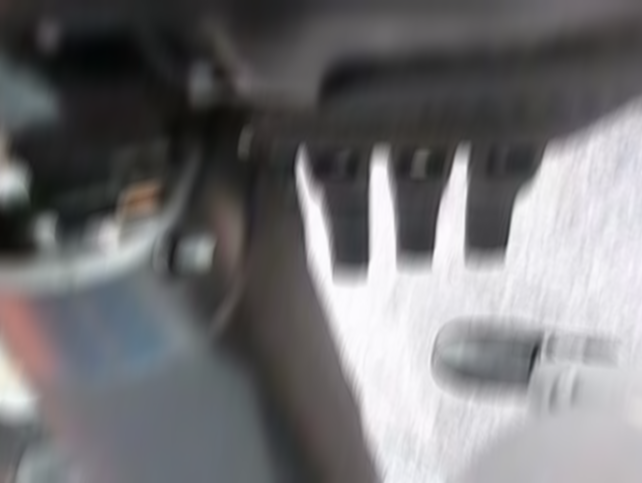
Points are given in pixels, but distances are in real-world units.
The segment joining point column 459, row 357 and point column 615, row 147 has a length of 0.268 m.
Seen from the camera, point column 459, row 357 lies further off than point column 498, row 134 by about 0.459 m.
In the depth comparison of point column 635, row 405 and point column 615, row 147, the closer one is point column 635, row 405.
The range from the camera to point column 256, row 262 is 0.068 m.
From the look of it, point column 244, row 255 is 0.066 m from the camera.
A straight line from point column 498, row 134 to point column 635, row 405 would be 0.233 m long.
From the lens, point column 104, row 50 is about 0.059 m away.
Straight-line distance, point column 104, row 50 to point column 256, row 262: 0.027 m.
